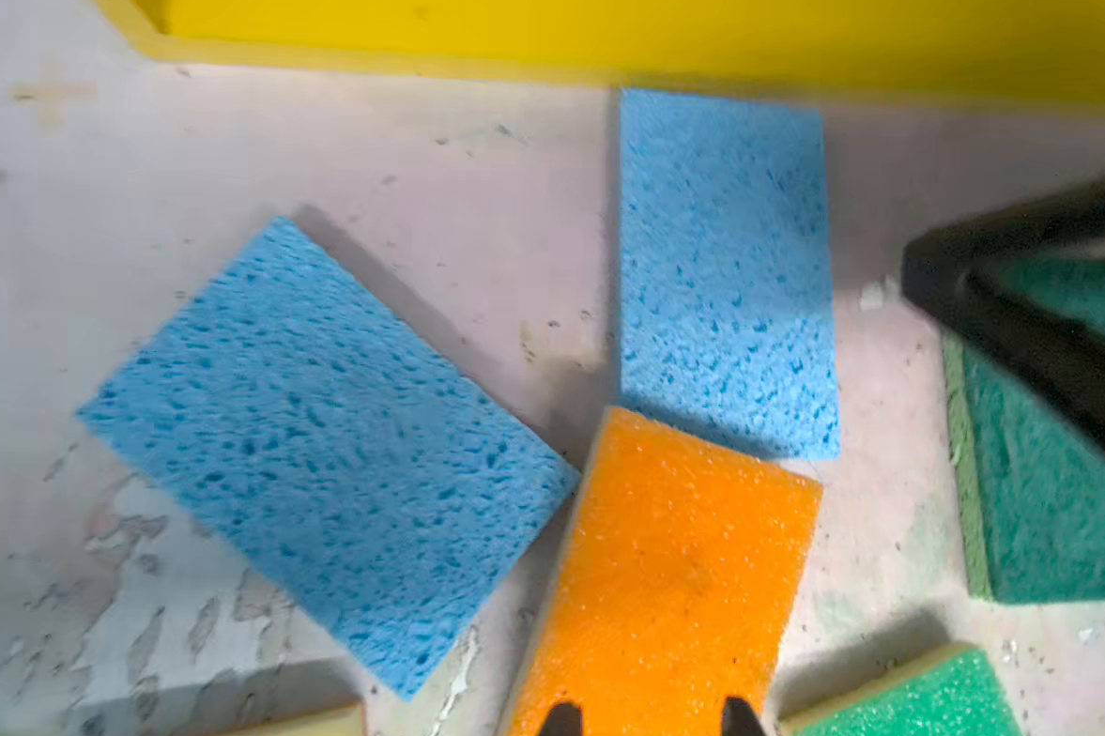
> If the robot picked up the blue sponge located at column 283, row 410, would it need to carry it left or right to reach the dark green scouring sponge located at column 1066, row 531? Format: JSON
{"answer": "right"}
> On screen, relative to the dark green scouring sponge located at column 1066, row 531, is the blue sponge located at column 283, row 410 up or down? Format: JSON
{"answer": "up"}
